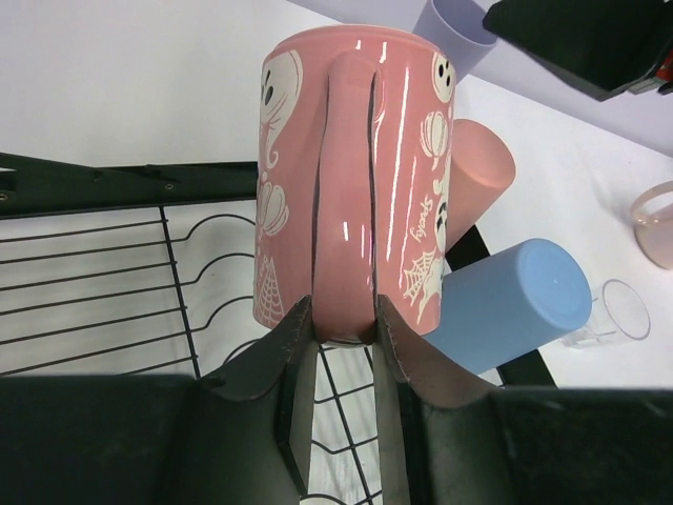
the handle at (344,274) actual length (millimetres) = 98
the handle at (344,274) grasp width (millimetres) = 19
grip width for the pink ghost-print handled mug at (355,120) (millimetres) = 76
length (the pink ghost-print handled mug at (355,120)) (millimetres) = 111
